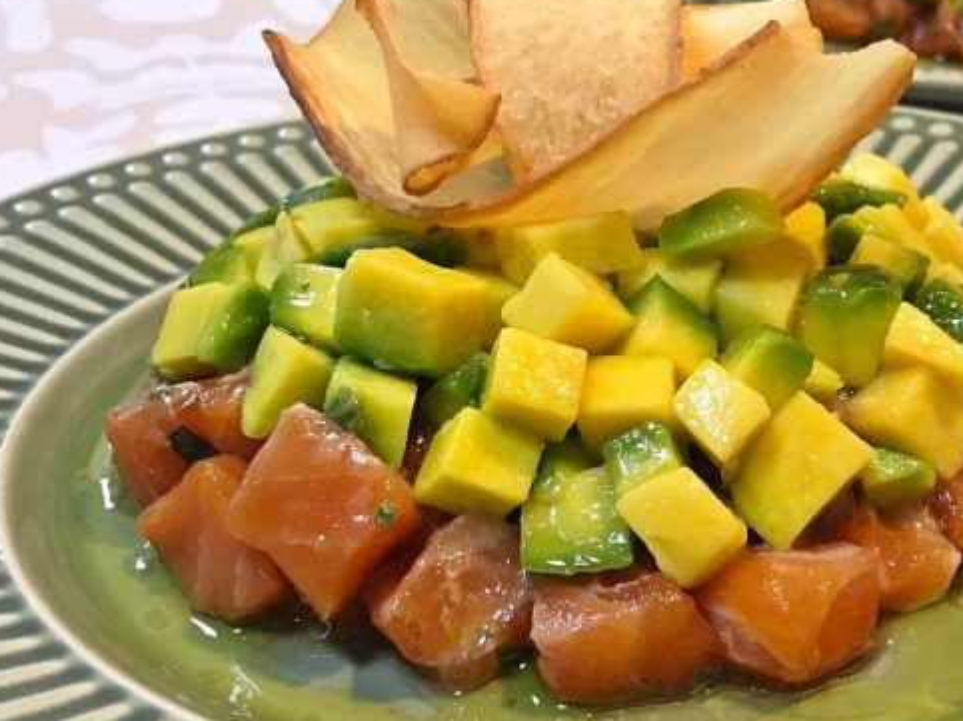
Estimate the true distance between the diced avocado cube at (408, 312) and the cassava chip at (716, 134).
roughly 57 millimetres

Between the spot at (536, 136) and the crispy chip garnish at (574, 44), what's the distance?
roughly 17 millimetres

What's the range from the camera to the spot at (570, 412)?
roughly 389 millimetres

